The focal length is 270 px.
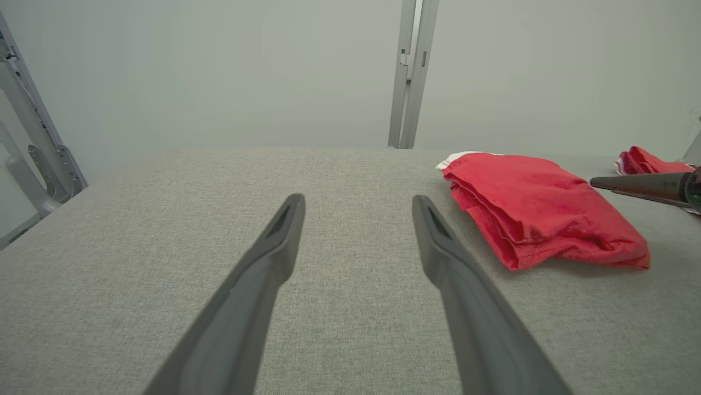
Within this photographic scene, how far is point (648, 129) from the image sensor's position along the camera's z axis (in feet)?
2.579

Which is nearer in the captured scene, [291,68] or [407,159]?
[407,159]

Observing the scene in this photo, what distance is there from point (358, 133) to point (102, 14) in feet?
2.303

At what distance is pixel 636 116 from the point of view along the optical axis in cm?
76.2

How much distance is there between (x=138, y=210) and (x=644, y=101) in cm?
121.7

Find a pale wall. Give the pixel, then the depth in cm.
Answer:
[218,71], 68.6 cm

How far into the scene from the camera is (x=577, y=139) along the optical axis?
0.798 meters

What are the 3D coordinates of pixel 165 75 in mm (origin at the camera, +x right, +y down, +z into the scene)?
(-492, -295, 686)

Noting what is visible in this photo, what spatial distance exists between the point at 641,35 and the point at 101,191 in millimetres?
1200

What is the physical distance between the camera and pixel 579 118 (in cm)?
76.2

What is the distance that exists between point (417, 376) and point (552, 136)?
34.65 inches

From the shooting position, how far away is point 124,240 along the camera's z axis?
264mm

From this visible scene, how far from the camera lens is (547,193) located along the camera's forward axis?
0.262m

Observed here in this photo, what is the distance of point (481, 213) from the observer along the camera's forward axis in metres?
0.251

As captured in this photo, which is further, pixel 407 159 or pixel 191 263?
pixel 407 159

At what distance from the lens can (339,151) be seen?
467 millimetres

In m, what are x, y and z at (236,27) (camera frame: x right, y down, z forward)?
(-0.280, -0.387, 0.634)

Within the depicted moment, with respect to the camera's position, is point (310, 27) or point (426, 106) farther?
point (426, 106)
